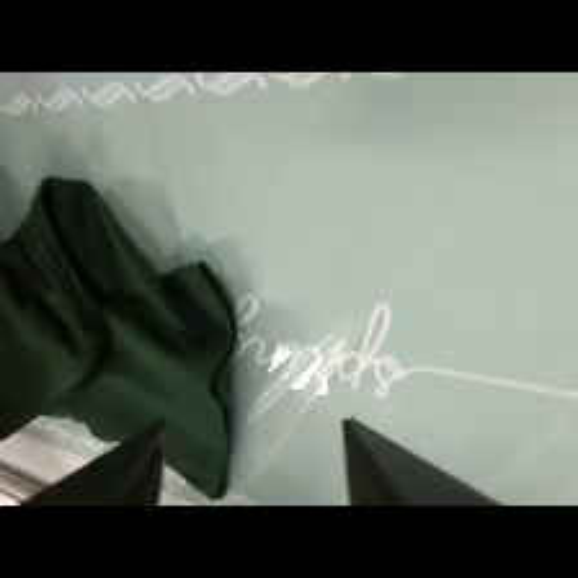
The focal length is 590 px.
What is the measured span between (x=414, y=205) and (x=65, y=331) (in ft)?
0.757

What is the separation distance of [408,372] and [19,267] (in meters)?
0.235

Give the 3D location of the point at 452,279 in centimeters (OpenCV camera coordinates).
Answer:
(7.6, -1.6, 22.4)

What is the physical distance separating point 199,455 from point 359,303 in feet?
0.506

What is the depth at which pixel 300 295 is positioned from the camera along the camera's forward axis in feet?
0.886

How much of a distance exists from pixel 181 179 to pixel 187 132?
0.90 inches

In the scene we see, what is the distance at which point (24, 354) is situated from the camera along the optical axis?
0.379m

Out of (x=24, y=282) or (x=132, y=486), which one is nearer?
(x=132, y=486)

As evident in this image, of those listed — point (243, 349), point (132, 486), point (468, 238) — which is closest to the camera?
point (132, 486)

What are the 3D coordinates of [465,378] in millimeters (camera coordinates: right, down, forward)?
(87, 23, 240)

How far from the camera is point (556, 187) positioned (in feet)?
0.622

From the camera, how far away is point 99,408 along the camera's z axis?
38.6 cm

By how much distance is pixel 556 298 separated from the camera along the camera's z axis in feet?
0.673

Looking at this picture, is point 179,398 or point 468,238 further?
point 179,398

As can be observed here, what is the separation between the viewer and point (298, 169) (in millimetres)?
240

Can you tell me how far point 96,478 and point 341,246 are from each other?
0.472 feet

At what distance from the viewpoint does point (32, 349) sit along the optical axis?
375 mm

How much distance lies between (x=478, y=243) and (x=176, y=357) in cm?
17.0

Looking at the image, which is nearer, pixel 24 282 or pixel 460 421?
pixel 460 421

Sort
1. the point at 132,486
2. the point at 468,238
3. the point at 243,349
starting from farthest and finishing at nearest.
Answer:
the point at 243,349
the point at 468,238
the point at 132,486

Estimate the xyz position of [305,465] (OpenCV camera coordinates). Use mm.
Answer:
(30, 79, 324)

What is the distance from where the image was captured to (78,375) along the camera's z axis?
0.369m

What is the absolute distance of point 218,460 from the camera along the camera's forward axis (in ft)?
1.135
